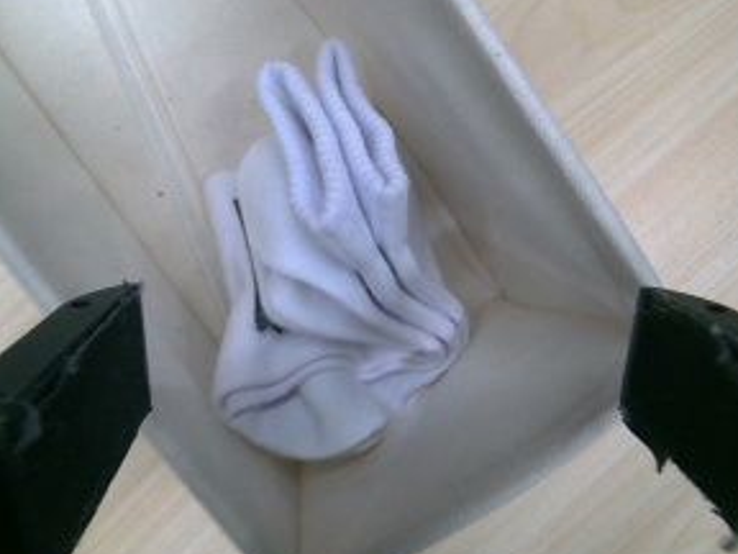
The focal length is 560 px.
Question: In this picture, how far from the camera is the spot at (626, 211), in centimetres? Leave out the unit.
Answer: 22.7

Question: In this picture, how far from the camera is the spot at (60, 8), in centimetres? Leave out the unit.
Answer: 19.4

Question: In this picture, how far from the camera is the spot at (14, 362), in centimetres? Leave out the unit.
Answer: 6.5

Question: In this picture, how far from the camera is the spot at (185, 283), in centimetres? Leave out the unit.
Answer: 20.0

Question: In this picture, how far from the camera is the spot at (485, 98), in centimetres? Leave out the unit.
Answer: 12.6

